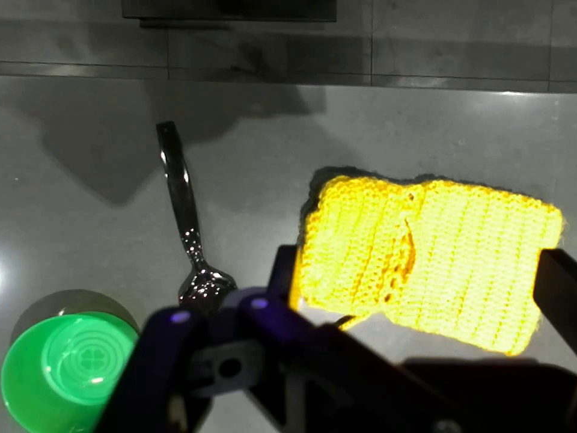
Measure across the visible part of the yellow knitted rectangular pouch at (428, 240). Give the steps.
Actual size ≈ 15.5 cm
Edge pixels: (409, 326), (443, 180)
Size in the image = √((443 - 409)² + (326 - 180)²) = 150 px
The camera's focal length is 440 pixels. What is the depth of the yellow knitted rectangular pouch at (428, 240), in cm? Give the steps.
Distance from the camera = focal length · actual size / size in the image = 440 · 15.5 / 150 = 45.5 cm
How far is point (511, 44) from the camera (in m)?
1.394
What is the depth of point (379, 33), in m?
1.331
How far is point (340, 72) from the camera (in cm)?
132.9
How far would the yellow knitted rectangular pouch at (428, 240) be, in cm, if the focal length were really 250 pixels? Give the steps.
Distance from the camera = focal length · actual size / size in the image = 250 · 15.5 / 150 = 25.8 cm
